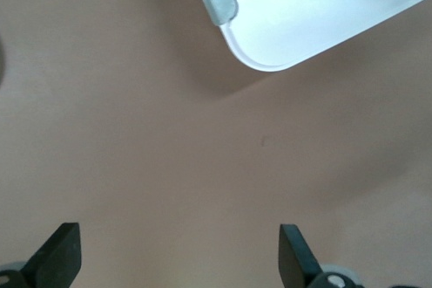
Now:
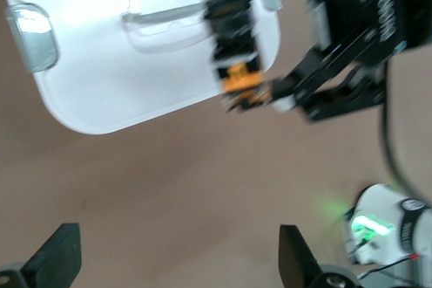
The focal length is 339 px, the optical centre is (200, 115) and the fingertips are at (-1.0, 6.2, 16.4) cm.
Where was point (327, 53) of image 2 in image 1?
out of view
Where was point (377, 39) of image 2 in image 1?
out of view
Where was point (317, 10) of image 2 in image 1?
out of view
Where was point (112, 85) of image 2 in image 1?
[285, 25]
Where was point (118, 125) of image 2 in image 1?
[297, 58]
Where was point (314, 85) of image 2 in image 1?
out of view
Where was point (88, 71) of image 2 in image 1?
[262, 16]
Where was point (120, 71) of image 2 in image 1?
[290, 10]
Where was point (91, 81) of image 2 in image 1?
[266, 24]
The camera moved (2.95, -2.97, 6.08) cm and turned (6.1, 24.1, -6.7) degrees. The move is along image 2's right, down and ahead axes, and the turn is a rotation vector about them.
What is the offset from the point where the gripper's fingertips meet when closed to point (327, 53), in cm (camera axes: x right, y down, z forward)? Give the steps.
In image 1: out of view, so can't triangulate
Depth: about 21.7 cm
Right of the camera = (x - centre x) * depth / focal length = (327 - 200) * 21.7 / 339 = 8.1 cm
Down from the camera = (y - centre y) * depth / focal length = (53 - 115) * 21.7 / 339 = -4.0 cm
From the fingertips = (right, down, depth) - fingertips = (8.1, -4.0, 21.7) - (-1.0, 6.2, 16.4) = (9.1, -10.2, 5.3) cm
Would closing now pinch that exact spot? no
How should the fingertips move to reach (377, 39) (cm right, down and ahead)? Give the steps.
In image 1: out of view, so can't triangulate
Depth: about 20.4 cm
Right of the camera: about 10.8 cm
Down from the camera: about -4.6 cm
From the fingertips = (right, down, depth) - fingertips = (10.8, -4.6, 20.4) - (-1.0, 6.2, 16.4) = (11.8, -10.8, 4.0) cm
Would closing now pinch that exact spot? no
